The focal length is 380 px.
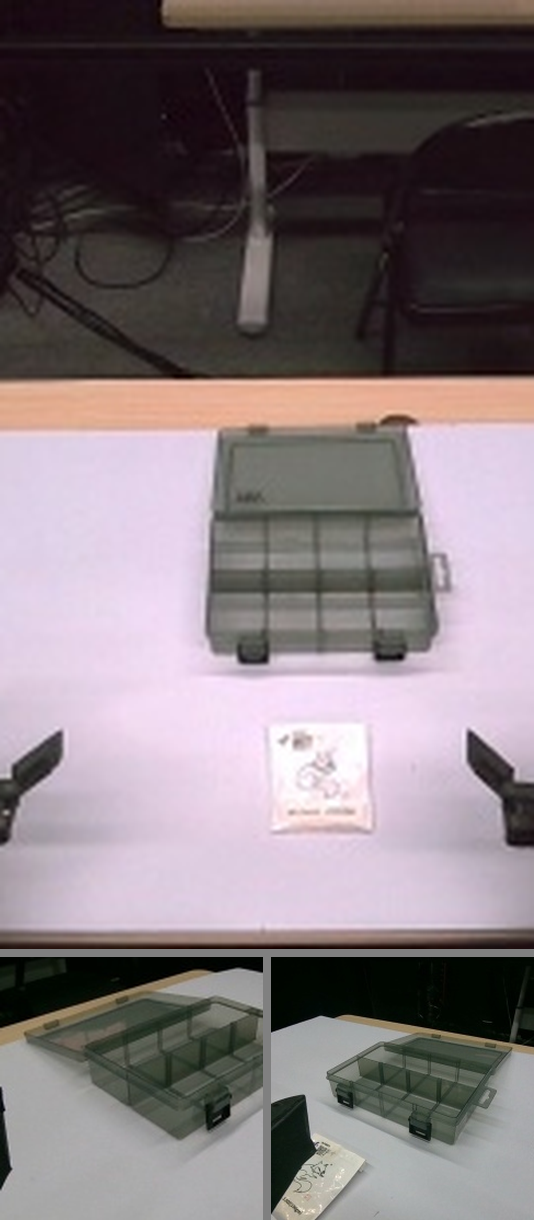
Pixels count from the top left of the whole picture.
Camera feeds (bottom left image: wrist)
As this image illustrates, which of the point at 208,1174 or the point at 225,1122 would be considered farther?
the point at 225,1122

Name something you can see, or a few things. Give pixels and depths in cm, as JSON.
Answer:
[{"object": "box", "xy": [199, 1067], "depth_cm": 38.5}]

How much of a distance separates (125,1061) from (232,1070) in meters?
0.13

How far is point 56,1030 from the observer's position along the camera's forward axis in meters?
0.48

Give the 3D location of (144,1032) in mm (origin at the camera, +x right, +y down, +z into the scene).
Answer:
(15, -61, 407)

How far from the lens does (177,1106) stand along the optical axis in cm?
28.1

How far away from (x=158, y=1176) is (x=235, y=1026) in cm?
20.4

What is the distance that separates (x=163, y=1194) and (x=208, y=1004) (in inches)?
11.06

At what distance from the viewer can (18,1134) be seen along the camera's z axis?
1.049 feet

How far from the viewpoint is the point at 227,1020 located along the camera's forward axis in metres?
0.45

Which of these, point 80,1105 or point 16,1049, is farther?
point 16,1049

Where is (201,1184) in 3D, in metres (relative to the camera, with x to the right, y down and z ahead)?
(0.050, 0.068, 0.260)

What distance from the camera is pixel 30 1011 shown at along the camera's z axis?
1.12 meters

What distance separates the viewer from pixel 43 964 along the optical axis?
5.724ft

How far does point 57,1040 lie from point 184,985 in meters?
0.28

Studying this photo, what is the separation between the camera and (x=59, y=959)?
5.916 ft

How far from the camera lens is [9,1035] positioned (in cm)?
53.1

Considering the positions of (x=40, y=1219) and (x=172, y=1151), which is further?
(x=172, y=1151)
